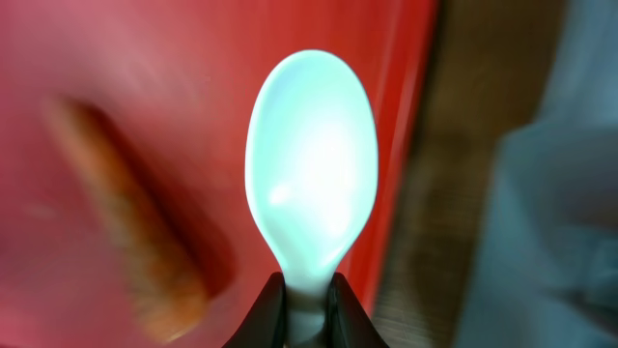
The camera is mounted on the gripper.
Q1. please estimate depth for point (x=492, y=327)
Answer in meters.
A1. 0.185

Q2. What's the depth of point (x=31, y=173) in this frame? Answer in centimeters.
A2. 20.0

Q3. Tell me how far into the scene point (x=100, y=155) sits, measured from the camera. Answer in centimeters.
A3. 17.5

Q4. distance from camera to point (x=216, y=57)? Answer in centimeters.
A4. 18.1

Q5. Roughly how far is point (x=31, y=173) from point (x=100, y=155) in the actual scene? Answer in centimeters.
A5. 6.8

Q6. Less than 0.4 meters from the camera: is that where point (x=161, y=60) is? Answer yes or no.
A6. Yes.

